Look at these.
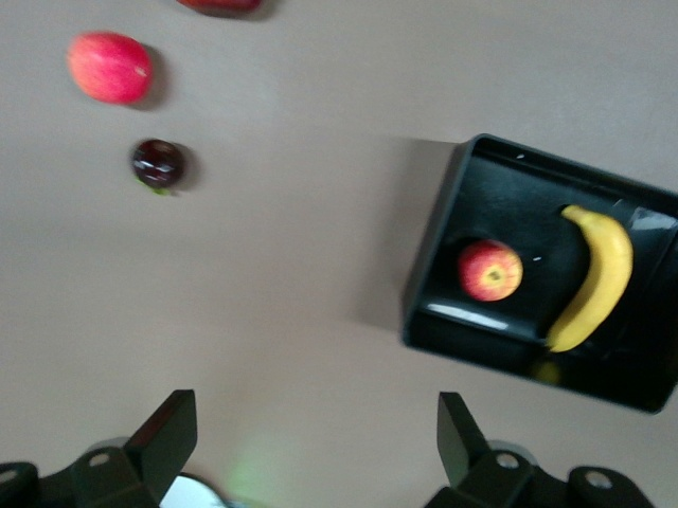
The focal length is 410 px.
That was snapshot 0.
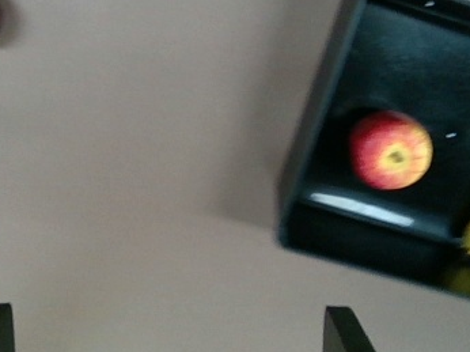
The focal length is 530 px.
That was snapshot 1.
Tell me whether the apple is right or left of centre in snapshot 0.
right
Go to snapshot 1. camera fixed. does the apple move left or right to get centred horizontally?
left
